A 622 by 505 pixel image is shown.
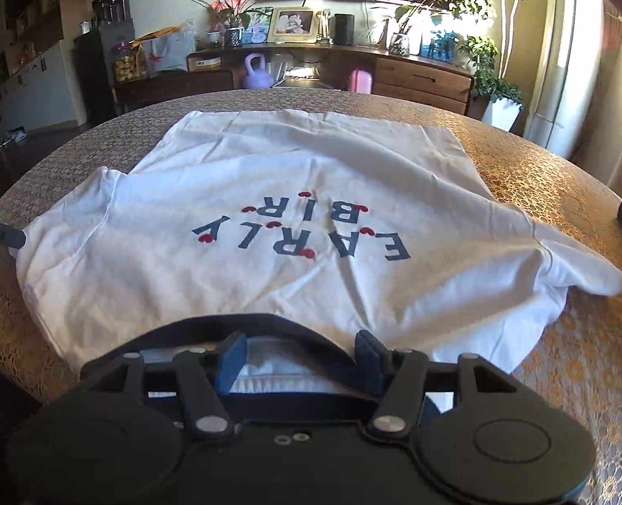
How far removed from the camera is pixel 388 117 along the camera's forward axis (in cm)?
45.9

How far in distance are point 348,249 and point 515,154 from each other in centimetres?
42.8

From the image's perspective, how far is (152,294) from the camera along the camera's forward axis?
17.1cm

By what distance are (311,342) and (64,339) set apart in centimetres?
16.1

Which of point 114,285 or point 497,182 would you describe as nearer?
point 114,285

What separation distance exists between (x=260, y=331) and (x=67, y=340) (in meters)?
0.133

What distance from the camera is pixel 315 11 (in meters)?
1.354

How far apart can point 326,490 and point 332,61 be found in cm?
192.1

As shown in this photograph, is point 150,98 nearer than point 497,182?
No

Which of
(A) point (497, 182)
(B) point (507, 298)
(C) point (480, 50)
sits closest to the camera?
(B) point (507, 298)

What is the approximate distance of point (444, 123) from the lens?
474mm

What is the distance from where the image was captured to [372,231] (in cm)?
22.7

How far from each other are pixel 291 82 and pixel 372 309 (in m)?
1.884

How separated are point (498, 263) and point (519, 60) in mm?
1691

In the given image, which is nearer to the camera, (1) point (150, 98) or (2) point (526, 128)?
(2) point (526, 128)

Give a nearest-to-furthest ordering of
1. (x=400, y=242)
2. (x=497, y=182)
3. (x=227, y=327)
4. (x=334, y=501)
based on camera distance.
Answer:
(x=334, y=501) < (x=227, y=327) < (x=400, y=242) < (x=497, y=182)

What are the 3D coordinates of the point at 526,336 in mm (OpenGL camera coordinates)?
(135, -50, -146)

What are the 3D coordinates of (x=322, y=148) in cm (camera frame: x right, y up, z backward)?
(1.3, 11.6, -32.0)

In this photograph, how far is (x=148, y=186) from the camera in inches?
10.21

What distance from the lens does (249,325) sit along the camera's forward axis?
137 mm

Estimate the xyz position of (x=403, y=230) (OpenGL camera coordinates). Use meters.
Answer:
(0.074, 0.018, -0.231)

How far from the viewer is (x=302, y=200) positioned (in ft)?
0.834

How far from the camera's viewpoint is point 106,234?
0.213 meters
